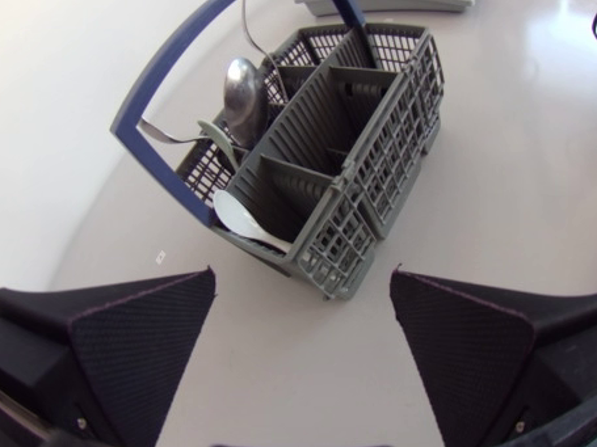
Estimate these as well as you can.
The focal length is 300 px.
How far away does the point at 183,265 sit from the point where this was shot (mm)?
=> 358 mm.
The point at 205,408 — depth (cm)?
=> 25.6 cm.
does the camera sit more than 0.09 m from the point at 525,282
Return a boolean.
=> True
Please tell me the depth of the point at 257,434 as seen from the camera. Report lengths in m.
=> 0.224 m.
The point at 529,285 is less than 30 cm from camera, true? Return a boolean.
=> True
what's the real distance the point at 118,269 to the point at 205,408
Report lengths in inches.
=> 11.2 in.
